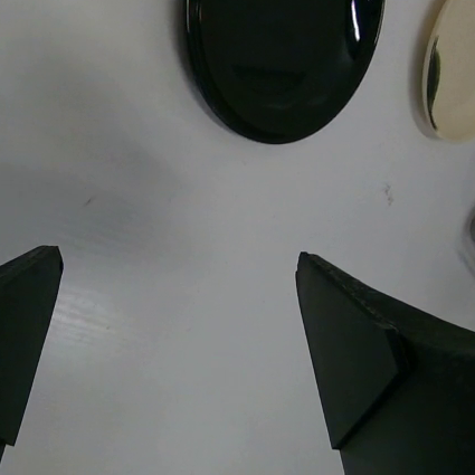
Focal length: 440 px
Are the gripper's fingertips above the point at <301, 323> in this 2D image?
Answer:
yes
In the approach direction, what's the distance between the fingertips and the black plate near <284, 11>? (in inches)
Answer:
~6.8 inches
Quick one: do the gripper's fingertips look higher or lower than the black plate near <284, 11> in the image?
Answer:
lower
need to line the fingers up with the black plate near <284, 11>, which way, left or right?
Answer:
right
